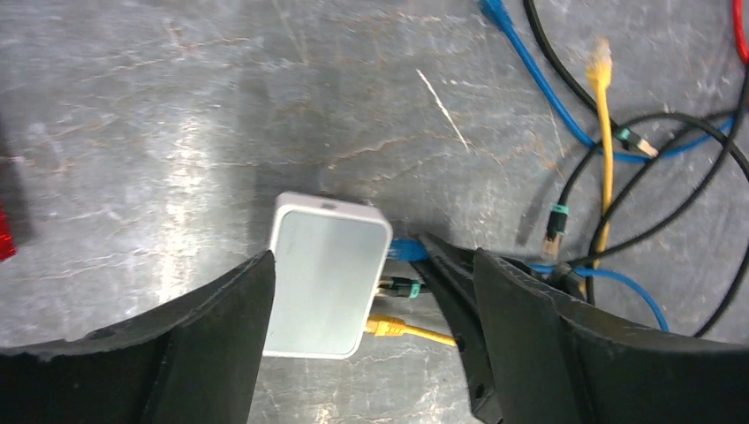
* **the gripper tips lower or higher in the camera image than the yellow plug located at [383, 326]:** Higher.
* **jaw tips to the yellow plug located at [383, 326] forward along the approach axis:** 2.9 centimeters.
